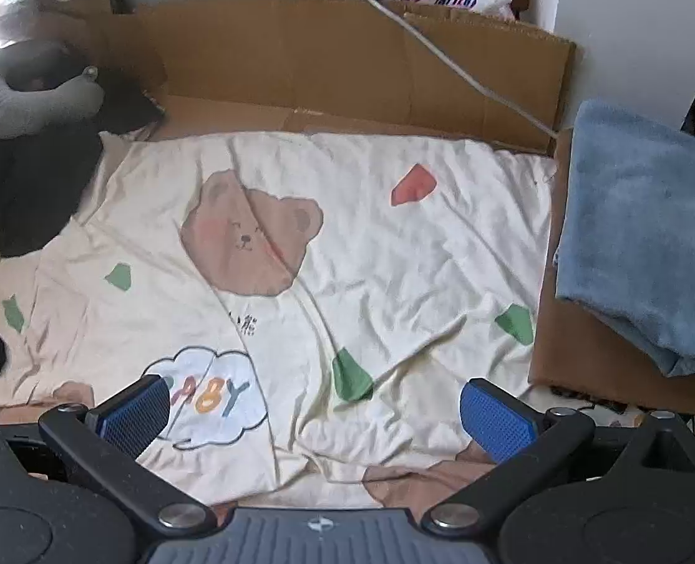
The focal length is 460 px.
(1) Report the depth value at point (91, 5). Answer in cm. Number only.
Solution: 65.0
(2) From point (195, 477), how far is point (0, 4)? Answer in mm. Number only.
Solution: 883
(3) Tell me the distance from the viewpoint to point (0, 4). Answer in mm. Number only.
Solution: 551
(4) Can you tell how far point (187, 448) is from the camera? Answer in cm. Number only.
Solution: 49.5
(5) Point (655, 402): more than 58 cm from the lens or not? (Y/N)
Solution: N
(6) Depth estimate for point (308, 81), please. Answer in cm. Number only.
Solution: 72.4
